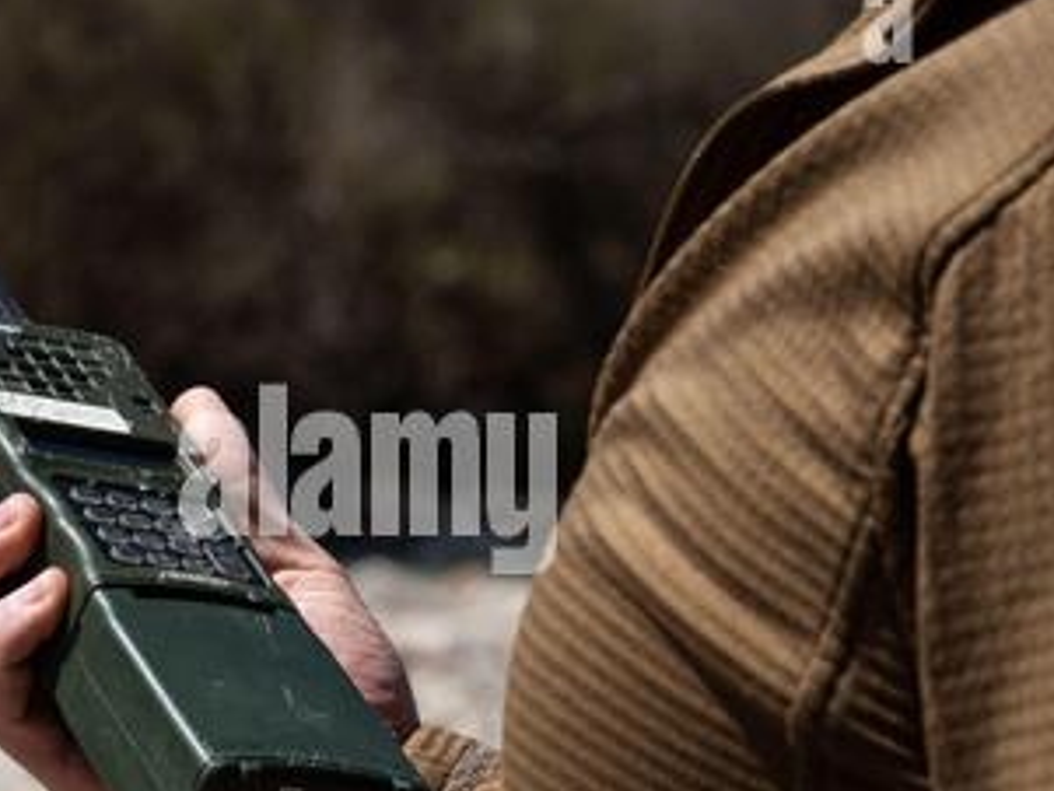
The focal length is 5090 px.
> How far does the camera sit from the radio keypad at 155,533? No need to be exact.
around 1.4 meters
